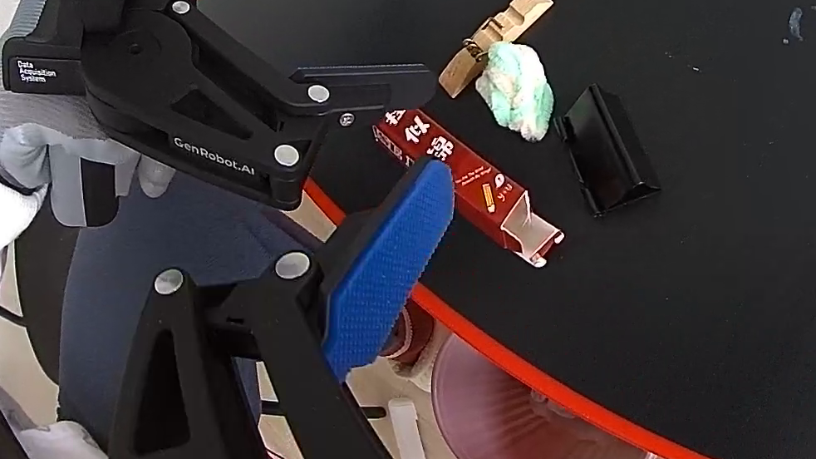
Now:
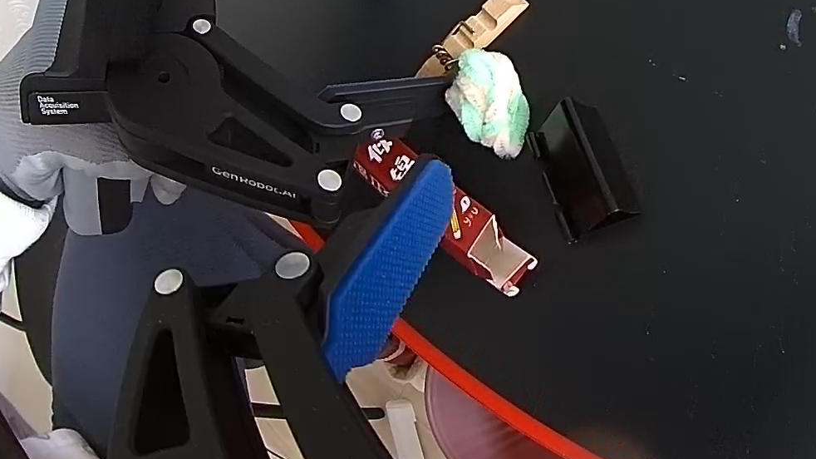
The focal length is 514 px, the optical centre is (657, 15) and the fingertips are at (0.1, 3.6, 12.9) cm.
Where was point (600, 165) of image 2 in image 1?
[625, 146]
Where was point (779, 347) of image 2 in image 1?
[791, 316]
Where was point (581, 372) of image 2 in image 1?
[606, 338]
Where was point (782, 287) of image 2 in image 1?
[792, 259]
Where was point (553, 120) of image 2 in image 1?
[579, 105]
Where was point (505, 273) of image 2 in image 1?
[534, 246]
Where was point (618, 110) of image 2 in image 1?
[639, 97]
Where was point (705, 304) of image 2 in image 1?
[722, 273]
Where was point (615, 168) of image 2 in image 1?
[636, 149]
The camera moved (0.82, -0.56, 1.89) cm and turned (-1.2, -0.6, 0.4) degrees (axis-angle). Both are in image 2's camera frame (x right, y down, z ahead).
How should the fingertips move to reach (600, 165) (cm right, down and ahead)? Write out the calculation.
Match in image 1: (625, 146)
Lens distortion: too large to triangulate
Depth by eye: about 14.5 cm
Right of the camera: about -1.7 cm
Down from the camera: about 4.4 cm
From the fingertips = (right, down, depth) - fingertips = (-1.7, 4.4, 14.5) - (0.1, 3.6, 12.9) = (-1.8, 0.8, 1.6) cm
Between the fingers? maybe
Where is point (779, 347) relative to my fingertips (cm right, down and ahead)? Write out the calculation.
Match in image 1: (791, 316)
Lens distortion: too large to triangulate
Depth by eye: about 12.3 cm
Right of the camera: about 3.5 cm
Down from the camera: about 9.7 cm
From the fingertips = (right, down, depth) - fingertips = (3.5, 9.7, 12.3) - (0.1, 3.6, 12.9) = (3.4, 6.1, -0.6) cm
Between the fingers? no
